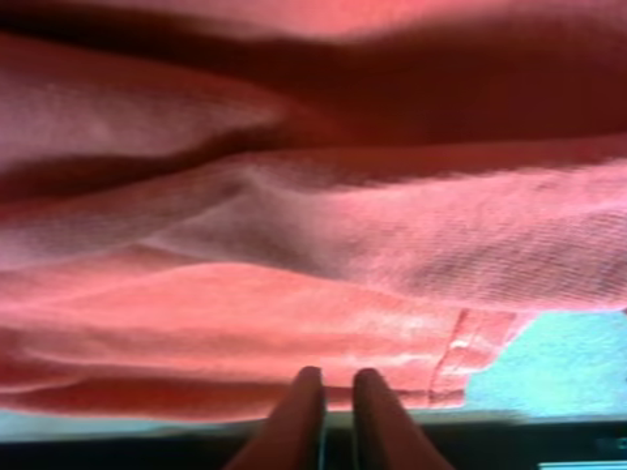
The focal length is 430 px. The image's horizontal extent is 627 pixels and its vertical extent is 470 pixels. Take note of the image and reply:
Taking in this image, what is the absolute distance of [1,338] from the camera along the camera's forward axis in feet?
0.449

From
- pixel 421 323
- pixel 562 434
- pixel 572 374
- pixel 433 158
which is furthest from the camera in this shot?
pixel 562 434

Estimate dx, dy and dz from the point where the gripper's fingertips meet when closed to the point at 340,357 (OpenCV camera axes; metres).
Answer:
(0.004, 0.007, 0.048)

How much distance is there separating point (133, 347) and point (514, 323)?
12.1cm

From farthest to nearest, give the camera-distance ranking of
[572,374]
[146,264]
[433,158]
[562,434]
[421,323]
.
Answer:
[562,434] → [572,374] → [421,323] → [146,264] → [433,158]

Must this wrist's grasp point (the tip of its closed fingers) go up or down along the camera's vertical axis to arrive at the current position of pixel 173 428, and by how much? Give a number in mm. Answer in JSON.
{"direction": "down", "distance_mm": 78}

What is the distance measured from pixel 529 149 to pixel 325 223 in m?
0.032

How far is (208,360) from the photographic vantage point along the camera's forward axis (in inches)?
5.73

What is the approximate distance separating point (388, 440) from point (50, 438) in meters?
0.289

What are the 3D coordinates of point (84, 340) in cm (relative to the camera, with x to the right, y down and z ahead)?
(-7.2, 3.3, 13.8)

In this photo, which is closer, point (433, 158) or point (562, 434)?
point (433, 158)

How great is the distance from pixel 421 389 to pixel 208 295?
9.3 cm

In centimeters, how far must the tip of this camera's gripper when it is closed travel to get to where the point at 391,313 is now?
3.6

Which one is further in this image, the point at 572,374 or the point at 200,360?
the point at 572,374

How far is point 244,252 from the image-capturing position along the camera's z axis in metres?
0.077

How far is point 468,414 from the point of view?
219 mm

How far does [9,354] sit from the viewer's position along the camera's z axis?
0.141 m

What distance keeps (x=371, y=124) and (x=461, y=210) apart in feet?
0.065

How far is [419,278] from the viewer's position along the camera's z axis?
7.4 centimetres

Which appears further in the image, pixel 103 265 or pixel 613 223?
pixel 103 265

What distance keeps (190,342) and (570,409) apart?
0.197m

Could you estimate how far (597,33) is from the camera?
58 millimetres

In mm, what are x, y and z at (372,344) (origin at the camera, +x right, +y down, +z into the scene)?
(19, 35, 137)

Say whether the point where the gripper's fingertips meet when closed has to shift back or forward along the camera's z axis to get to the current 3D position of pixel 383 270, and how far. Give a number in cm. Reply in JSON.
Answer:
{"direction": "back", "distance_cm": 2.2}

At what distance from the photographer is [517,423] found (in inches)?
9.23

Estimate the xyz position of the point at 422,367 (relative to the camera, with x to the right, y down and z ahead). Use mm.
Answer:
(39, 47, 149)

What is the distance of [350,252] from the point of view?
7.0cm
